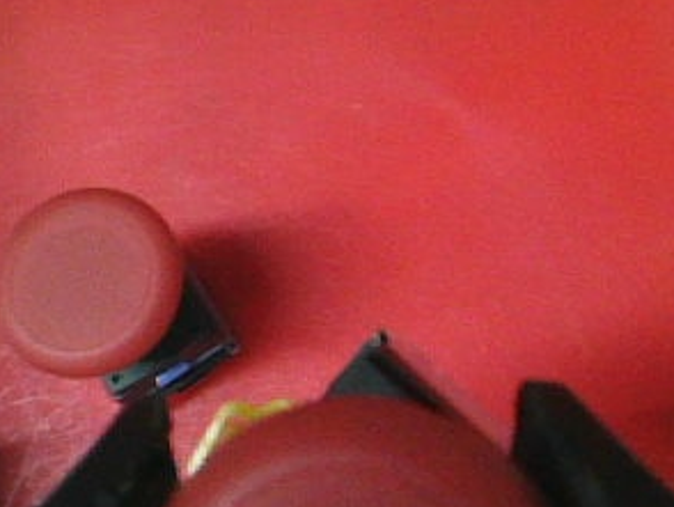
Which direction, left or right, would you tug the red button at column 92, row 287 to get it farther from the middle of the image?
Left.
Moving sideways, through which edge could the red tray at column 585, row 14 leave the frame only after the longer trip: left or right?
Left.
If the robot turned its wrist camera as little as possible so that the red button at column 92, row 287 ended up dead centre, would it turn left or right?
Left.
